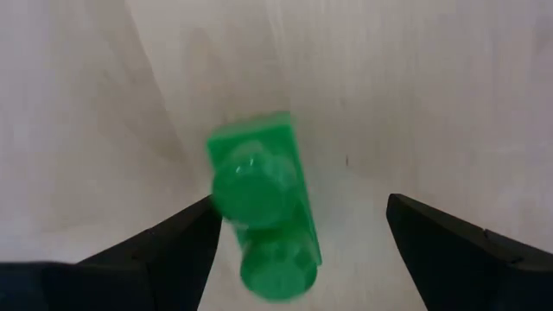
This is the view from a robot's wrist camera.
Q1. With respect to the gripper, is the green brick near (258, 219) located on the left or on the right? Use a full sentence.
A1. Relative to my fingers, the green brick near (258, 219) is on my left.

